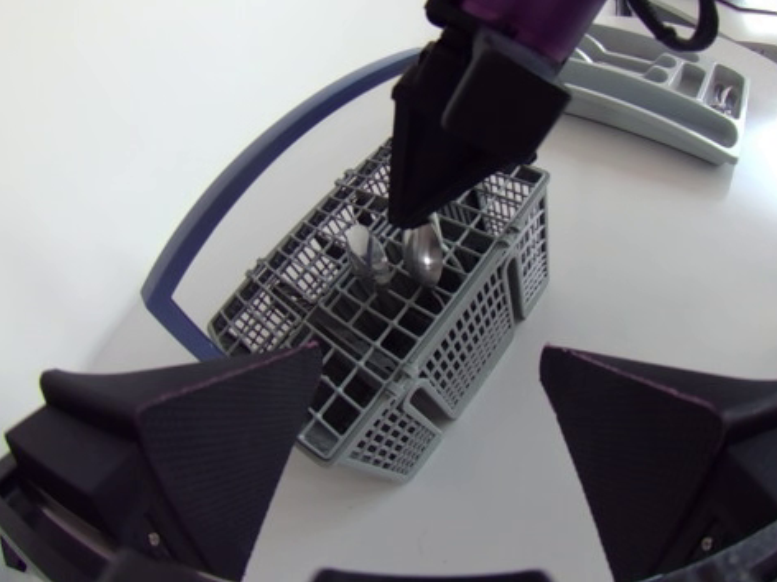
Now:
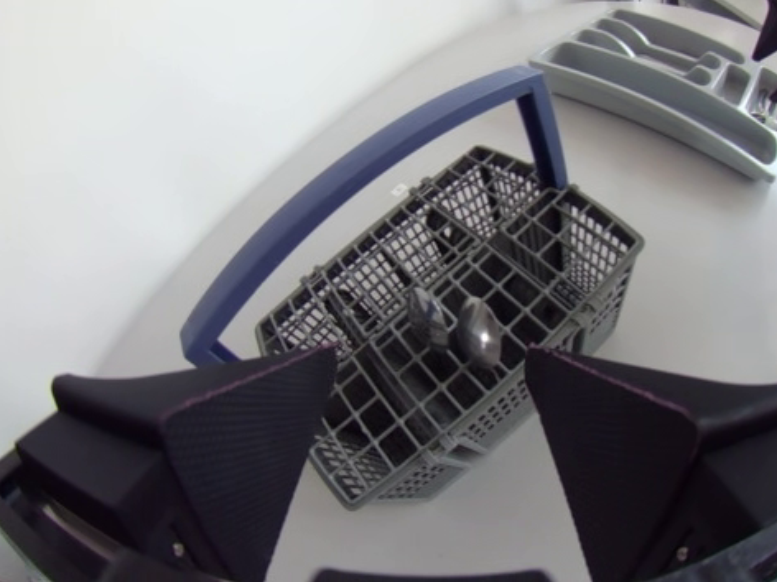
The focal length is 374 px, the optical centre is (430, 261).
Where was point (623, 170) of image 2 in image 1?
[589, 165]
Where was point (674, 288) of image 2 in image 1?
[651, 268]
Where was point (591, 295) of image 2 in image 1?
moved
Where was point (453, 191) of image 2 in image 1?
moved
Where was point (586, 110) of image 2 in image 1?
hidden
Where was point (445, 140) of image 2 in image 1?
hidden
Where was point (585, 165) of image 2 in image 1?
[551, 163]
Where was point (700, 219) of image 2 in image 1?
[669, 203]
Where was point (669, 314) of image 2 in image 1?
[649, 292]
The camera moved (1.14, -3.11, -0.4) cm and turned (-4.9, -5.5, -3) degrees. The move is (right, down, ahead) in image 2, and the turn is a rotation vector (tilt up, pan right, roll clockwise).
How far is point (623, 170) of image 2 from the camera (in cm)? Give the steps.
In image 1: (589, 165)
Lens distortion: too large to triangulate
Estimated depth: about 36.8 cm
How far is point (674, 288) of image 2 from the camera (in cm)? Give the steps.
In image 1: (651, 268)
Lens distortion: too large to triangulate
Estimated depth: about 27.8 cm
